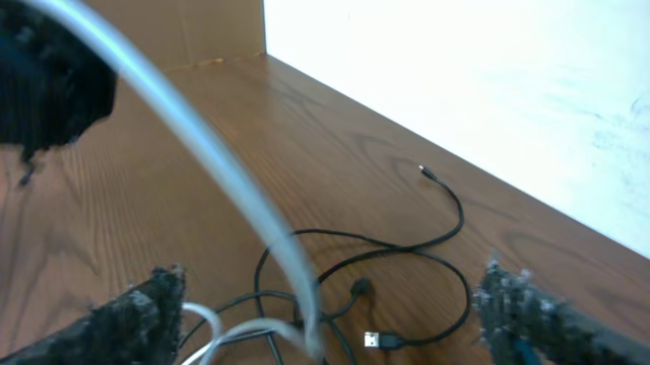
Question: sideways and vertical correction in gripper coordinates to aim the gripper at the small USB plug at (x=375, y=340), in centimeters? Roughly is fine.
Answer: 5 cm right, 19 cm down

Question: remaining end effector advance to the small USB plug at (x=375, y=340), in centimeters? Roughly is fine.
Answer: 15 cm

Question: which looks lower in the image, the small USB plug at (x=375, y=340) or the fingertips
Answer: the small USB plug at (x=375, y=340)

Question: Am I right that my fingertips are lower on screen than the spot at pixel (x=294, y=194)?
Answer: yes

